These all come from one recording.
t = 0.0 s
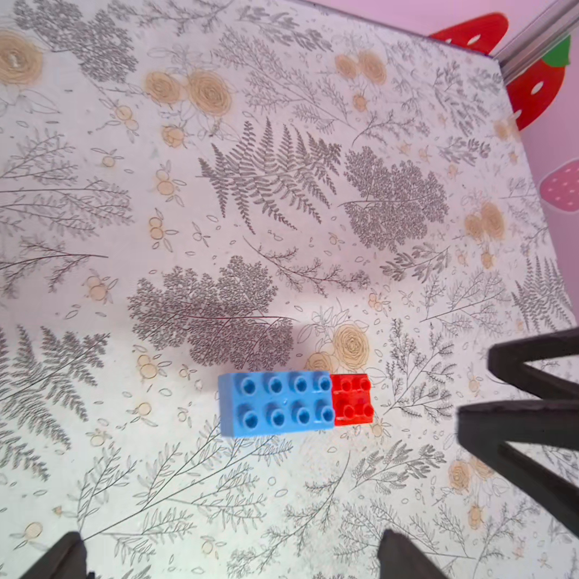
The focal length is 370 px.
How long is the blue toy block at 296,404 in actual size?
about 6.6cm

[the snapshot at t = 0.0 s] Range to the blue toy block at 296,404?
about 20.4cm

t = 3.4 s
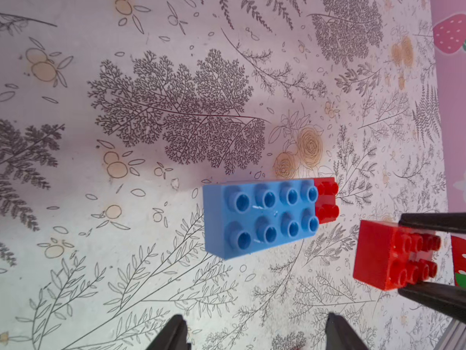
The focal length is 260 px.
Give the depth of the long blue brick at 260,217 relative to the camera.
about 12.9cm

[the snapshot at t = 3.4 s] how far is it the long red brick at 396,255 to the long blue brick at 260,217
about 7.9cm

